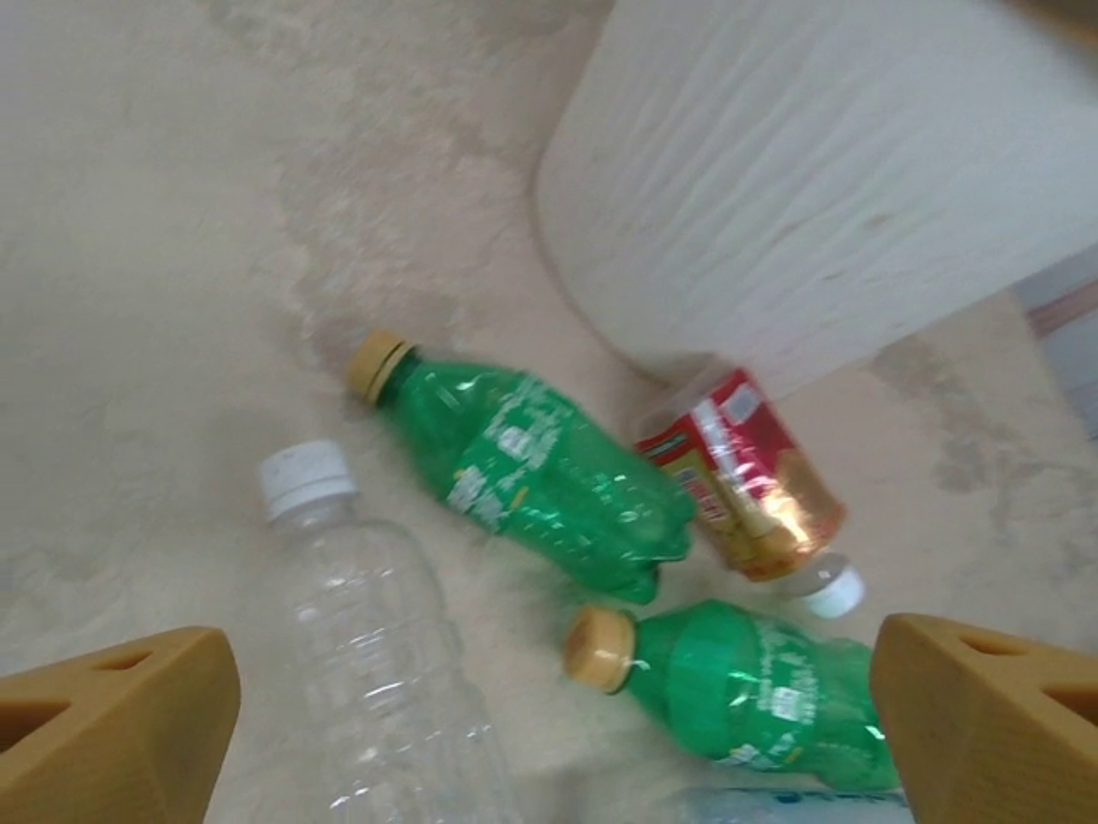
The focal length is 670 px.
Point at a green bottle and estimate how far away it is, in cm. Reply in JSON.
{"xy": [755, 678], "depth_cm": 25.1}
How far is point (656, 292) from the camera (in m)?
0.32
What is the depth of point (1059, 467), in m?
0.51
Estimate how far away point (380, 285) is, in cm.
32.3
